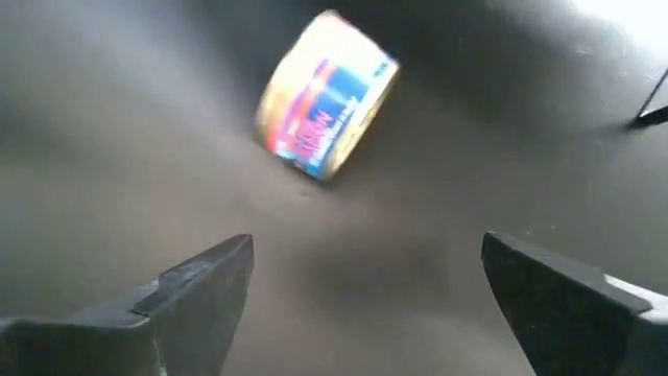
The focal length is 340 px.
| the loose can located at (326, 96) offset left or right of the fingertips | 17 millimetres left |
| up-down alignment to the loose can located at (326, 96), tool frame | 39 millimetres up |
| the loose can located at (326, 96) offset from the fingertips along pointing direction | 81 millimetres |
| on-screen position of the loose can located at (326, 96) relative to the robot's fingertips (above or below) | above |
